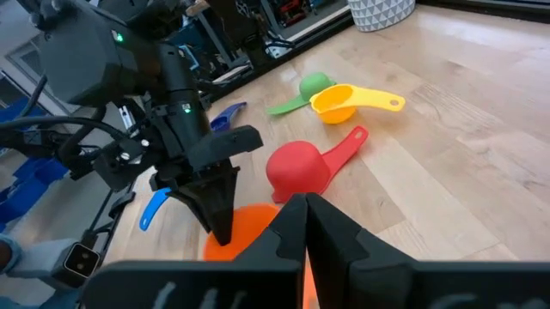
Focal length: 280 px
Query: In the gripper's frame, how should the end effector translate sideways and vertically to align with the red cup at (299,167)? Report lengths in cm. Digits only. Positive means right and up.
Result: 1.5, -6.6
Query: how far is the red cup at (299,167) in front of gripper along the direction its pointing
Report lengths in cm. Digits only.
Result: 19.3
